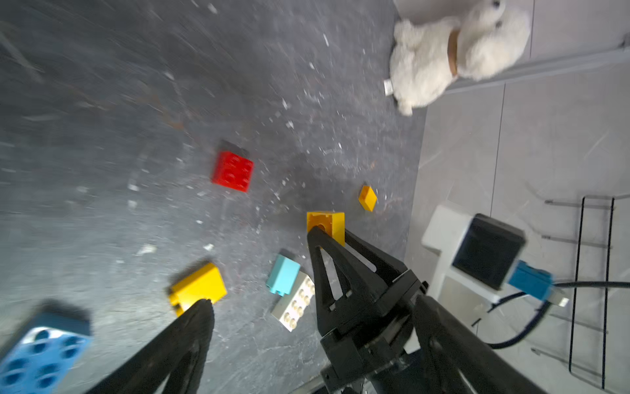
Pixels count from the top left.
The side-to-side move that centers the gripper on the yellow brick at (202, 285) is 106 mm to the left.
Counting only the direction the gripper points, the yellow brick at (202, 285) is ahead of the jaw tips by 85 mm.
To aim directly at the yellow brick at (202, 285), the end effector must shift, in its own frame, down.
